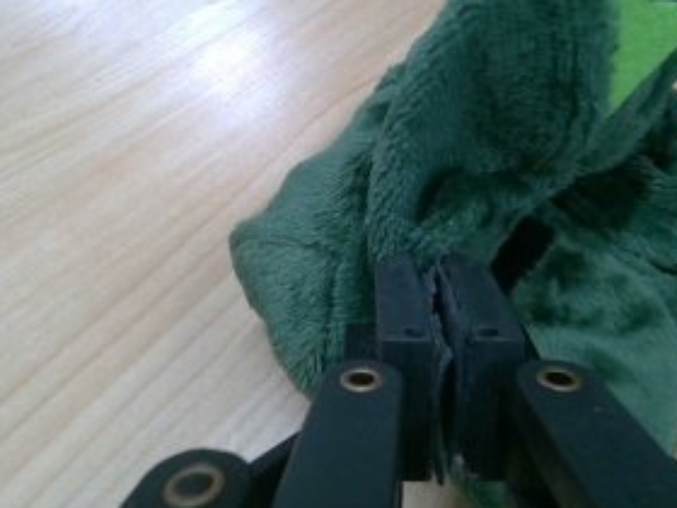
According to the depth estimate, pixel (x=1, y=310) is 18 centimetres from the camera.
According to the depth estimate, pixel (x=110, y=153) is 21 centimetres from the camera.
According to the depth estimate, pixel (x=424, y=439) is 8 centimetres from the camera.
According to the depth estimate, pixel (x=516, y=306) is 13 centimetres from the camera.
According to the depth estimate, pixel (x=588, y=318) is 12 centimetres from the camera.
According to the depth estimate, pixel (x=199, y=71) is 24 centimetres from the camera.
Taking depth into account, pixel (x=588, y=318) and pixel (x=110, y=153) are 18 centimetres apart.
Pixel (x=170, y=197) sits 20 centimetres from the camera.
